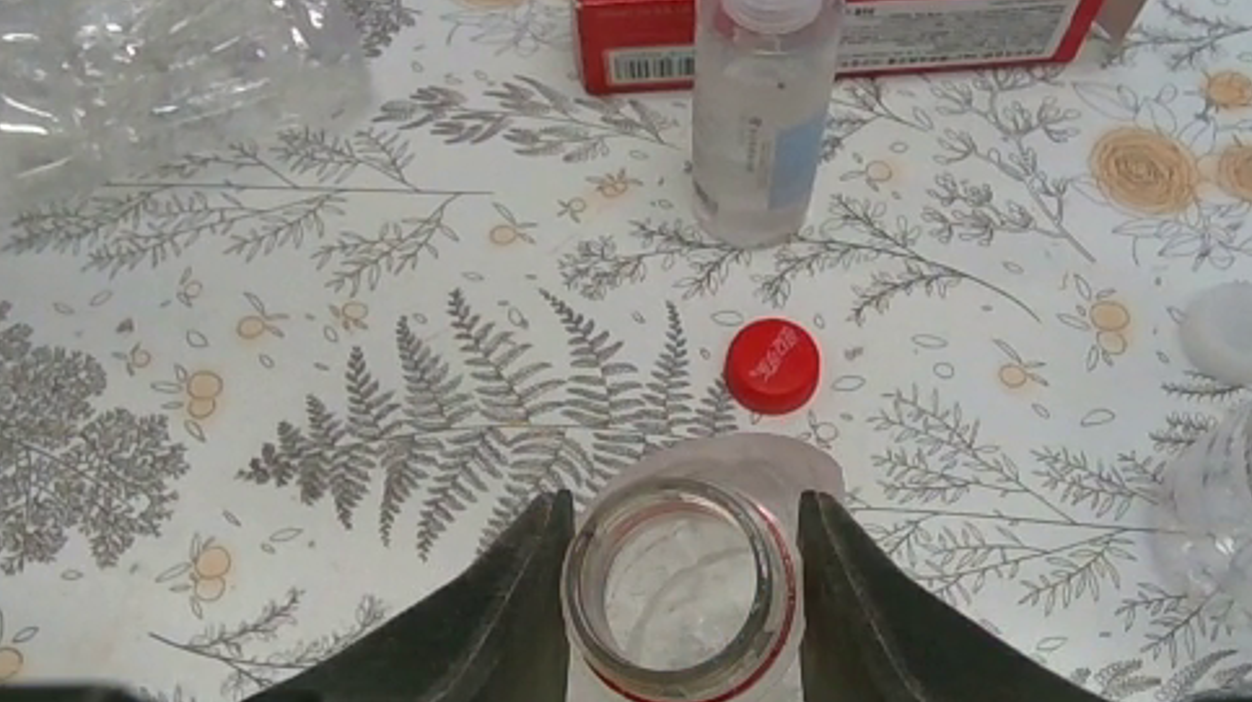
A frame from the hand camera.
width of the red cap? Report lengths in centimeters.
Roughly 3.0 centimetres
In this image, which is closer: the red cap or the open bottle?
The open bottle
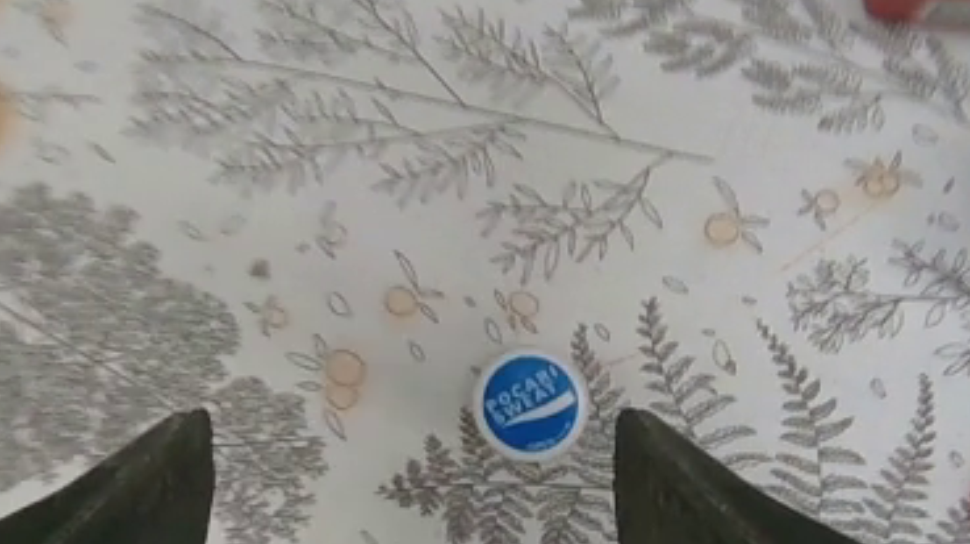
width of the blue cap? Report lengths in centimeters.
Roughly 2.6 centimetres
